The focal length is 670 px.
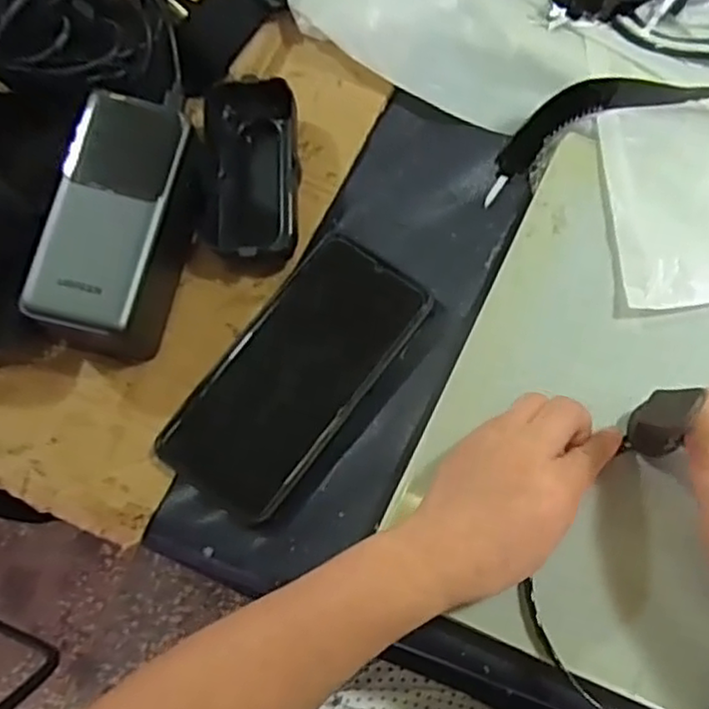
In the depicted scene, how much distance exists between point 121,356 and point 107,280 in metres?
0.053

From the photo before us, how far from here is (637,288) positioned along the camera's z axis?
34.9 centimetres

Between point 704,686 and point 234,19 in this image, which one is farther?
point 234,19

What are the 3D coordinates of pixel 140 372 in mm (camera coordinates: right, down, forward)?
(-116, 16, 418)

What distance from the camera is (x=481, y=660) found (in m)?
0.323

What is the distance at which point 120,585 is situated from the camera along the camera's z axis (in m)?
1.179

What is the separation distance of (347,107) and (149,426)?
0.754ft

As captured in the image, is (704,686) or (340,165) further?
(340,165)

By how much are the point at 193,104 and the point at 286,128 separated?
0.050 m

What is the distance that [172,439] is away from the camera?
395 mm

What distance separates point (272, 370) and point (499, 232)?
15.8 centimetres

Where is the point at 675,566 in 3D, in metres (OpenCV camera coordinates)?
(0.165, 0.108, 0.304)

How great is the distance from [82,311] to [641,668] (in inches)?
13.12

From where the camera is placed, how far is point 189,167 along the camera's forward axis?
0.413 meters

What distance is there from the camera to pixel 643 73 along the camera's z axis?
0.415 meters

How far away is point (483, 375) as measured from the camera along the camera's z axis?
35.7 cm

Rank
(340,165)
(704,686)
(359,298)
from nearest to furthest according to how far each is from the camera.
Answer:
(704,686) → (359,298) → (340,165)

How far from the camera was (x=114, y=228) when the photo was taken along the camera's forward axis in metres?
0.392

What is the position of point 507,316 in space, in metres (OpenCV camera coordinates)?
(0.088, -0.019, 0.368)

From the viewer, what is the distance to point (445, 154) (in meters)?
0.435

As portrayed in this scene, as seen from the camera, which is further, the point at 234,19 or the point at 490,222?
the point at 234,19

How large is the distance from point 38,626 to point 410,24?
1.127 meters

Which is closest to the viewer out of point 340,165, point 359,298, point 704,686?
point 704,686
